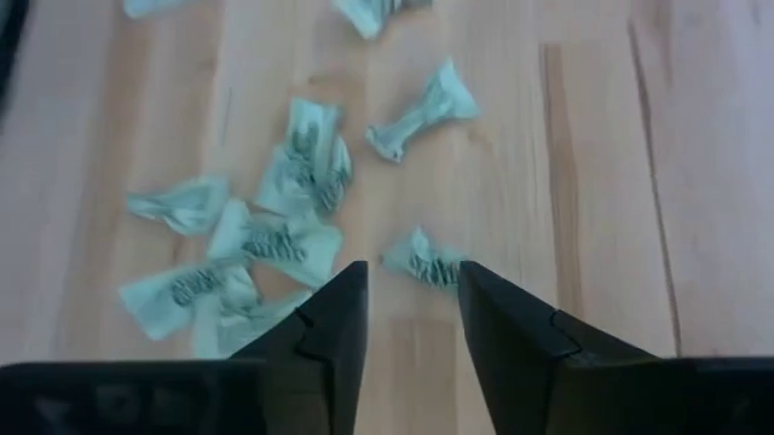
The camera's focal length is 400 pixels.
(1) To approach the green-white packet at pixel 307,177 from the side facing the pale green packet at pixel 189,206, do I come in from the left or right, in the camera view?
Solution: Left
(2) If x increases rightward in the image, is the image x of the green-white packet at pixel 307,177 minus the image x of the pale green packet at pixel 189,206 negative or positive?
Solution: Positive
